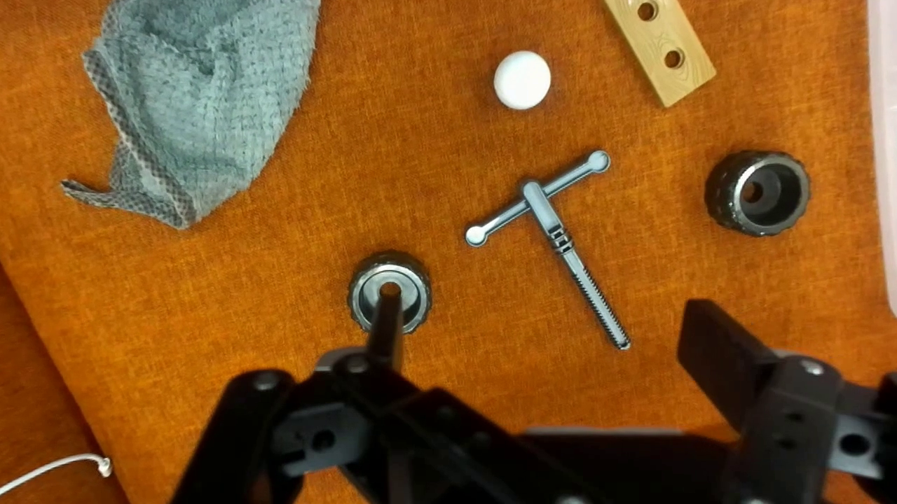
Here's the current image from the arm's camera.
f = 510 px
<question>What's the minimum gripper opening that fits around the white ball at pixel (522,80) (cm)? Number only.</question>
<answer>3.7</answer>
